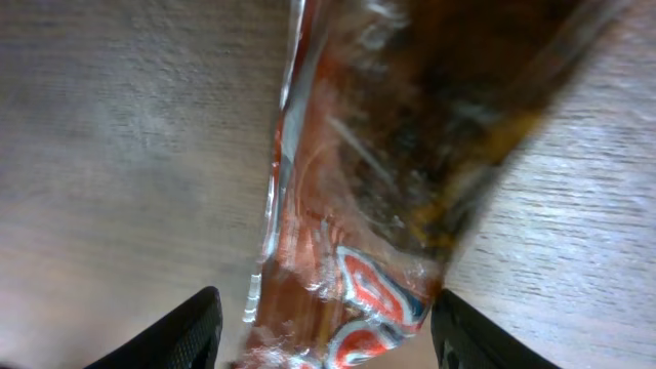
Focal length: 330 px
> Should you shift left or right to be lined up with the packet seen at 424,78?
From what I can see, right.
